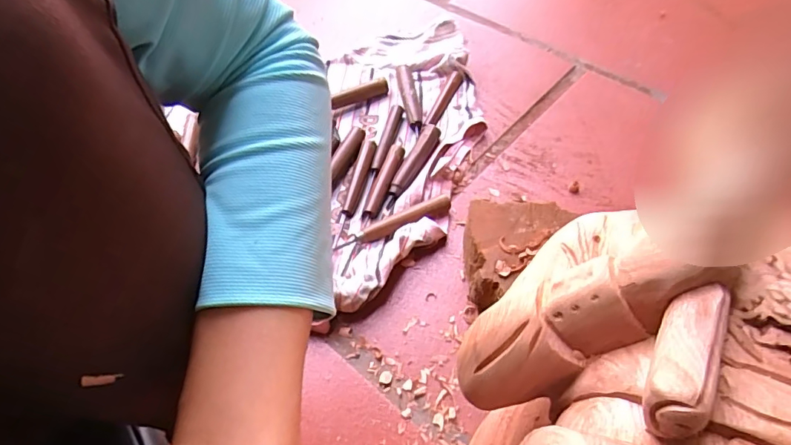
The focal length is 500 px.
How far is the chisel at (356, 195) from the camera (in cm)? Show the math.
Edge pixels: (368, 140), (345, 246)
Physical span ≈ 13.1 cm
Span in the image = √((368 − 345)² + (246 − 140)²) = 108 px
Depth = focal length × physical span ÷ span in the image = 500 × 13.1 ÷ 108 = 60.6 cm
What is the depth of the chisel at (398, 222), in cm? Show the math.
Edge pixels: (333, 248), (451, 200)
Physical span ≈ 14.2 cm
Span in the image = √((451 − 333)² + (248 − 200)²) = 127 px
Depth = focal length × physical span ÷ span in the image = 500 × 14.2 ÷ 127 = 55.9 cm
